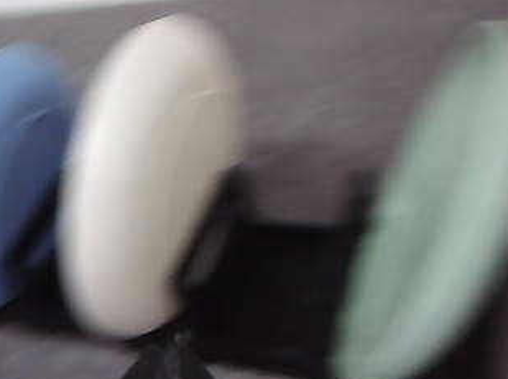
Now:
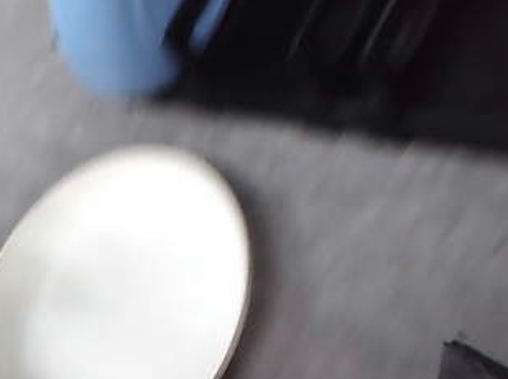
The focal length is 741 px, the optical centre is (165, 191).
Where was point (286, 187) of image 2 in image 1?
out of view
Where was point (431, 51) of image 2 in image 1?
[221, 286]
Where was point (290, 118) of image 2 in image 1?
[107, 338]
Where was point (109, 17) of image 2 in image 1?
out of view
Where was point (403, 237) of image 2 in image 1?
out of view
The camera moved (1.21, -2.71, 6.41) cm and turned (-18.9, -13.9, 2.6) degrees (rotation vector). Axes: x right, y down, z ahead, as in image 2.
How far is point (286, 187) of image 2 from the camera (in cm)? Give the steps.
Same point in image 1: out of view, so can't triangulate
Depth by eye ≈ 42.9 cm
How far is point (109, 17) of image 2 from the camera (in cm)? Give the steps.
Same point in image 1: out of view, so can't triangulate
Depth by eye ≈ 39.4 cm
